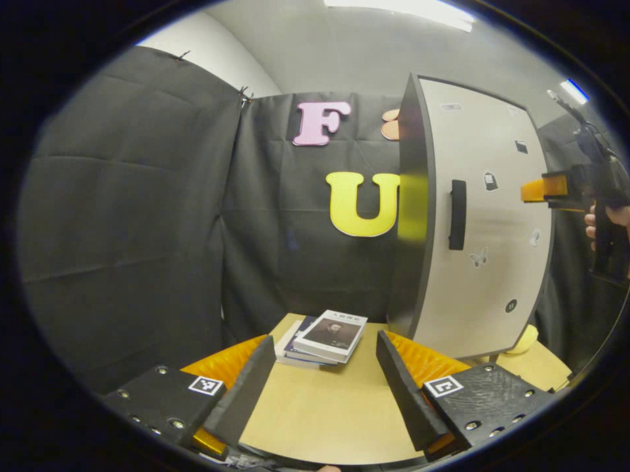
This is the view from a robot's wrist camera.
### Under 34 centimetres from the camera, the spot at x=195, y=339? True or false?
False.

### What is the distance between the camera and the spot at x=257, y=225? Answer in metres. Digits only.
0.95

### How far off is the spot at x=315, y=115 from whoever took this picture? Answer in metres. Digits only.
0.99

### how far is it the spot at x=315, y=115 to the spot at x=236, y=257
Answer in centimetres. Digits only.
95

